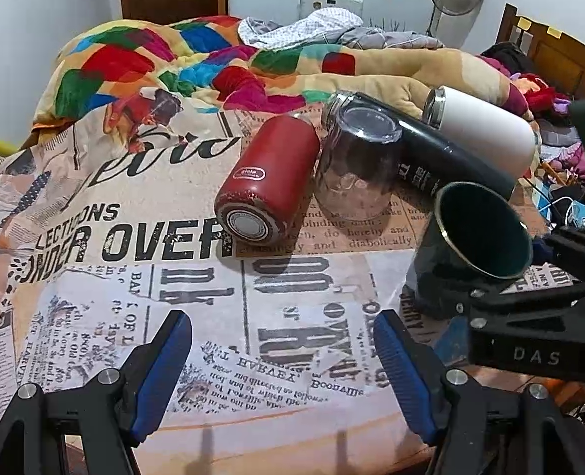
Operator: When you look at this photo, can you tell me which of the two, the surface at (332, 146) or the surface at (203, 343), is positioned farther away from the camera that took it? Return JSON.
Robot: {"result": "surface at (332, 146)"}
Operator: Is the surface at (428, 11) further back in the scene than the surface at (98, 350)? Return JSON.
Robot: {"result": true}
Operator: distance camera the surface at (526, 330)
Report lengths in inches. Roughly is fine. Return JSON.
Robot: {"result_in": 4}
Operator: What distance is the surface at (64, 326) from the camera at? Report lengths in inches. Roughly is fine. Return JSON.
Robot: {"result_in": 8}
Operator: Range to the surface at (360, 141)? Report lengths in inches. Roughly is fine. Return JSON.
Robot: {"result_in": 9}
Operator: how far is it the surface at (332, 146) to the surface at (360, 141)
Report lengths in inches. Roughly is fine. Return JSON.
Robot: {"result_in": 1}
